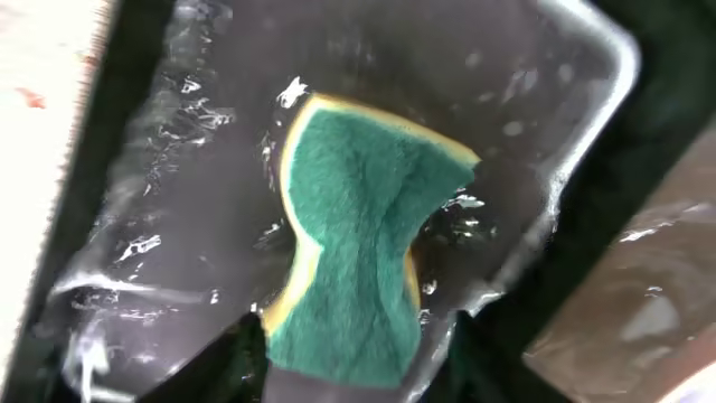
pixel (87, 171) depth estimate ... 14.1 cm.
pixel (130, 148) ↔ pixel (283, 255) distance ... 7.5 cm.
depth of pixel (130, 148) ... 14.0 cm.
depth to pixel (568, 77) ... 15.5 cm.
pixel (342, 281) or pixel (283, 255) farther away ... Pixel (283, 255).
